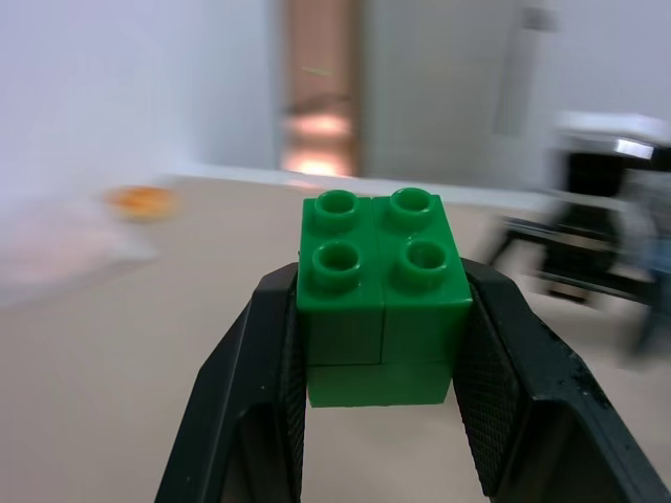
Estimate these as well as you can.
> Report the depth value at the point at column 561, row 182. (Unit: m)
0.224 metres
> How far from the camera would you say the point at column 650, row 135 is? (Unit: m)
0.203 metres
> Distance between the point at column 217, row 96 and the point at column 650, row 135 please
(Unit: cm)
83.6 centimetres
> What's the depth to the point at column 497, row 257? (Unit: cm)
26.2 centimetres
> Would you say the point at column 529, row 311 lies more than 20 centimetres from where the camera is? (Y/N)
N
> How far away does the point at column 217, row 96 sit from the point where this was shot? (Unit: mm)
879 millimetres
